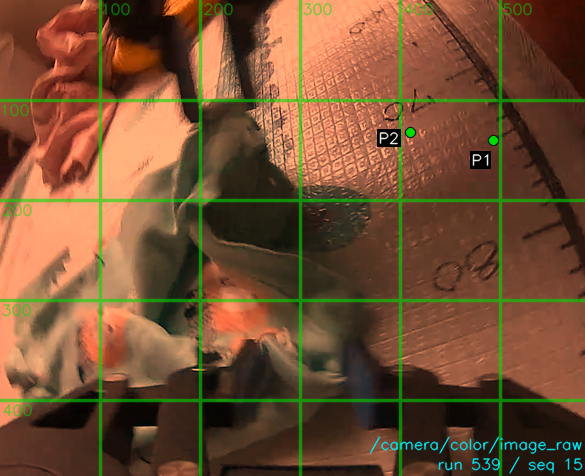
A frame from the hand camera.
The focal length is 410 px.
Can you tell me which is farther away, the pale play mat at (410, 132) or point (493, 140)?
The pale play mat at (410, 132).
